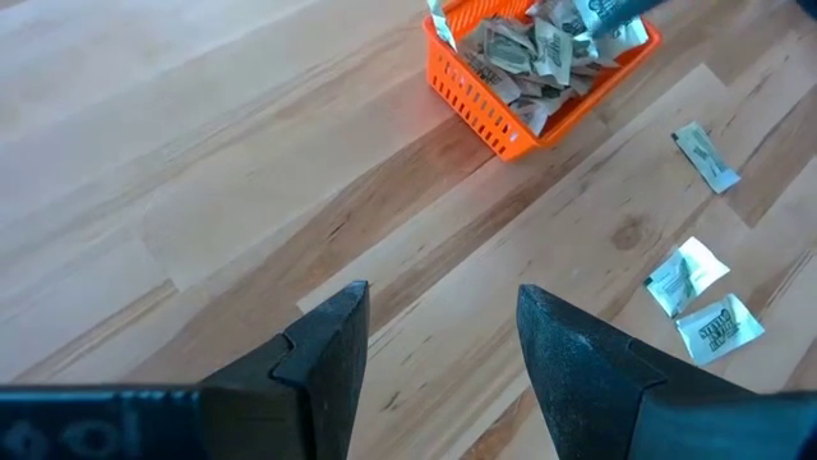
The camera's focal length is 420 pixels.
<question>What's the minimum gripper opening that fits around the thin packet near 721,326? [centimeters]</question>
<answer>Approx. 3.5 cm</answer>
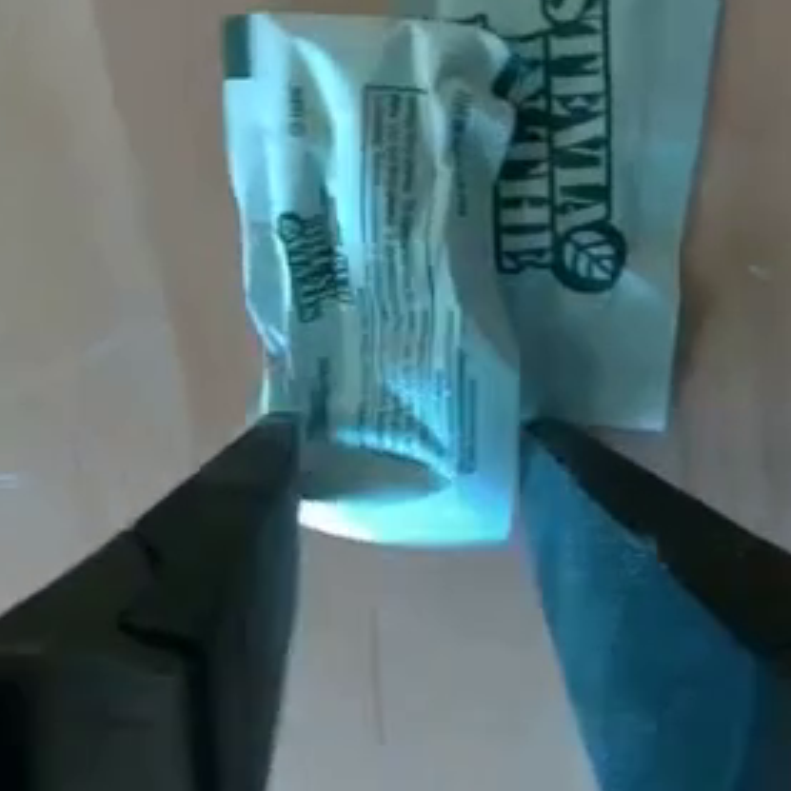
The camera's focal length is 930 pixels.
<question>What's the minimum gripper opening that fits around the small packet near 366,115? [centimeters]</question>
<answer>Approx. 2.5 cm</answer>
